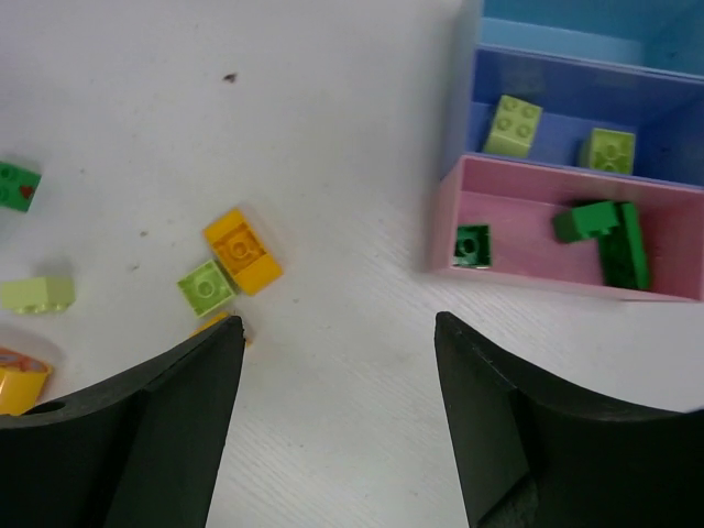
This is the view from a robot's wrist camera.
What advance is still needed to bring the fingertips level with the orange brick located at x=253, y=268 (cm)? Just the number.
12.1
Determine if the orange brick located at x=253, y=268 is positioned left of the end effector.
Yep
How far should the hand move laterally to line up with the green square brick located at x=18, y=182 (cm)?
left: 24.5
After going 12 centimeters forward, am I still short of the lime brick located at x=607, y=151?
Yep
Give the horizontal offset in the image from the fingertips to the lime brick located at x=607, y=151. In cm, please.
right: 20.1
